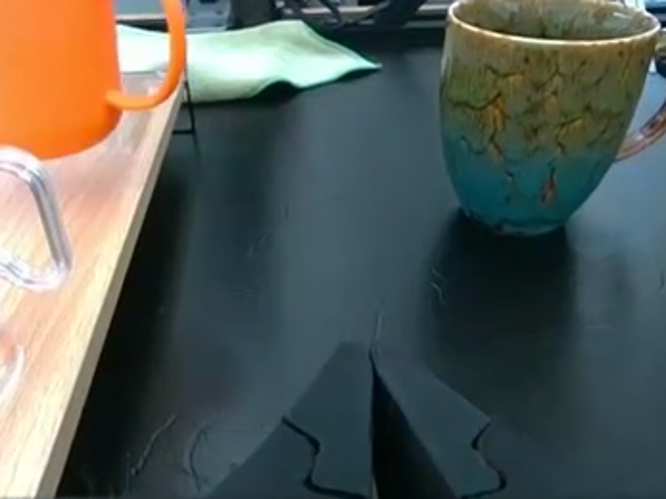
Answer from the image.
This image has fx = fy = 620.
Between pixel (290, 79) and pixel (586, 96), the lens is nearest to pixel (586, 96).
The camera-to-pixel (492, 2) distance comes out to 34.0 centimetres.
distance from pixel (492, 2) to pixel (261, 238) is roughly 17.8 centimetres
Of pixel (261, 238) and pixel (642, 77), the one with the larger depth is pixel (261, 238).
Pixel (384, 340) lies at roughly 27.8 centimetres from the camera.
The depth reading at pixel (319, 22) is 64.8 centimetres.
